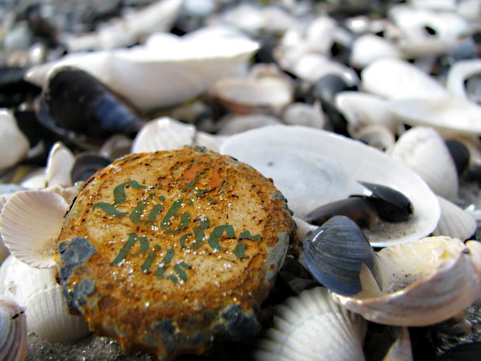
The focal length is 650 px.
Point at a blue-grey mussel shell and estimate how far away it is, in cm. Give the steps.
Location: (86, 107)
Edges: (43, 91), (140, 126)
Apparent size = √((140 − 43)² + (126 − 91)²) = 103 px
Actual size ≈ 2.2 cm
Distance = focal length × actual size / apparent size = 650 × 2.2 / 103 = 13.9 cm
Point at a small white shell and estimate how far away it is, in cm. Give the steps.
Location: (160, 67)
Edges: (30, 81), (256, 48)
Apparent size = √((256 − 30)² + (81 − 48)²) = 228 px
Actual size ≈ 5.4 cm
Distance = focal length × actual size / apparent size = 650 × 5.4 / 228 = 15.4 cm
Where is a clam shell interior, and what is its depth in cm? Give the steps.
Location: (333, 175)
Edges: (231, 137), (437, 216)
Apparent size = √((437 − 231)² + (216 − 137)²) = 221 px
Actual size ≈ 4.2 cm
Distance = focal length × actual size / apparent size = 650 × 4.2 / 221 = 12.4 cm
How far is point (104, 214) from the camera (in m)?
0.097
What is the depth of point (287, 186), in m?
0.121
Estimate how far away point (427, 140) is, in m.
0.130
